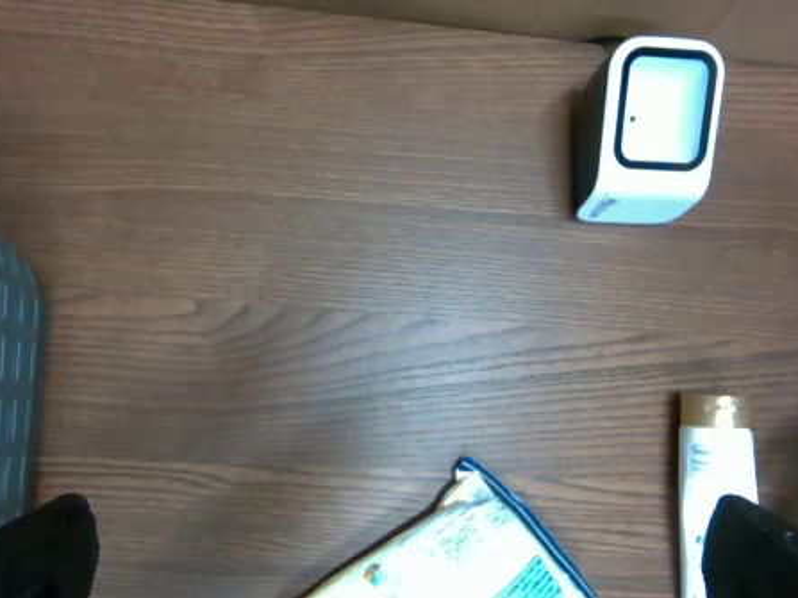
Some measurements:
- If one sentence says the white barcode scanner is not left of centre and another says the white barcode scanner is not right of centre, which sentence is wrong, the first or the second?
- the second
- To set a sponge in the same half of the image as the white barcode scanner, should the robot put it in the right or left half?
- right
